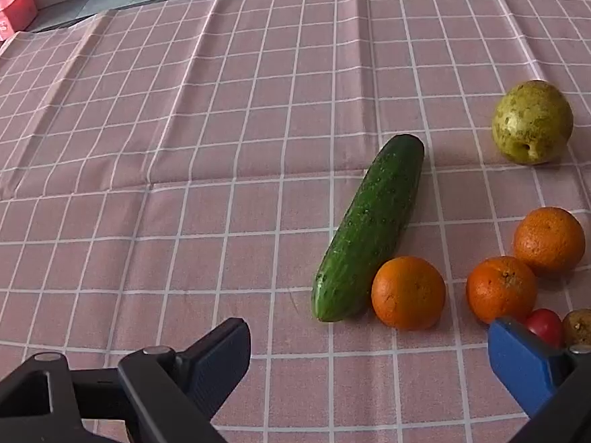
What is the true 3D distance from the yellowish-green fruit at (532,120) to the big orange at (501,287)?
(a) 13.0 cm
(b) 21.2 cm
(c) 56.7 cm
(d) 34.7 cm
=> a
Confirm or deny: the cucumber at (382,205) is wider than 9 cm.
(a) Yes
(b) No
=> b
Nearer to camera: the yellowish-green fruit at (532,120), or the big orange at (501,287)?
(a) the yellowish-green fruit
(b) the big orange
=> b
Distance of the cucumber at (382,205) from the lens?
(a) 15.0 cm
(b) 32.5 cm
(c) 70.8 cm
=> b
